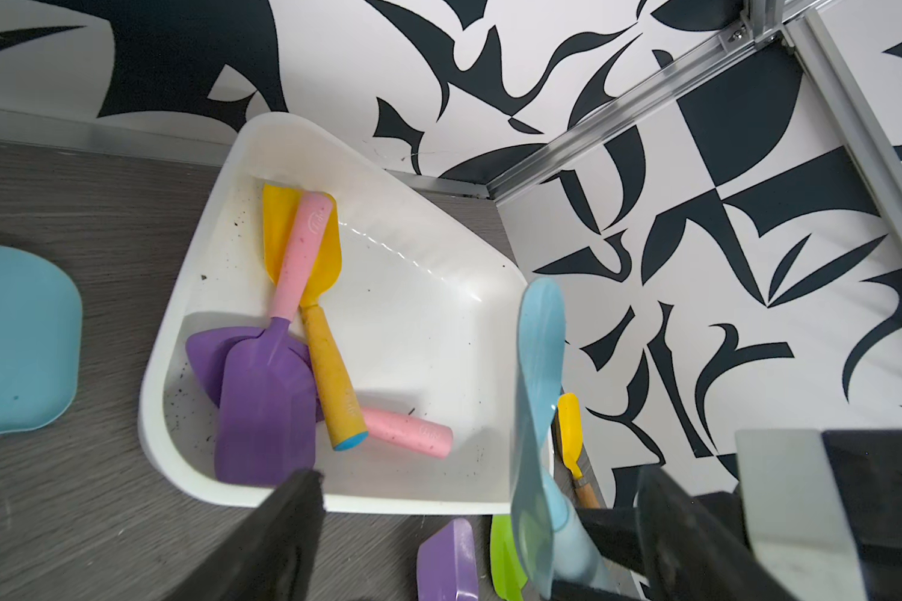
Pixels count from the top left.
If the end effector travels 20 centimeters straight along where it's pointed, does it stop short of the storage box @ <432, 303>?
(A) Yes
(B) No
(A)

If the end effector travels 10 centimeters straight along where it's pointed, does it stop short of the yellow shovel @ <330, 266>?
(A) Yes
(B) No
(A)

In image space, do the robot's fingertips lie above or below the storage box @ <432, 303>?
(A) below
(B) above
(A)

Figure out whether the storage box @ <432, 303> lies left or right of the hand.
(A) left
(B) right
(A)

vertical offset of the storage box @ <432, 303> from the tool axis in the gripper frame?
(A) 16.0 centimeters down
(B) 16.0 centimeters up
(A)

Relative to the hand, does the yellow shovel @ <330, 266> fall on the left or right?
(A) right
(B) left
(B)

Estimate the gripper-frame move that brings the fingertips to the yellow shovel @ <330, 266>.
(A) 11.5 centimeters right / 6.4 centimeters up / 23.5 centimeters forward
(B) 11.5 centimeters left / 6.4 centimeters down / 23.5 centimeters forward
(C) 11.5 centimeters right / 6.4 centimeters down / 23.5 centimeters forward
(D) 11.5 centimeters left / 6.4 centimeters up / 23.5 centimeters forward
(B)

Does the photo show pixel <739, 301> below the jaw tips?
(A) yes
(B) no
(B)

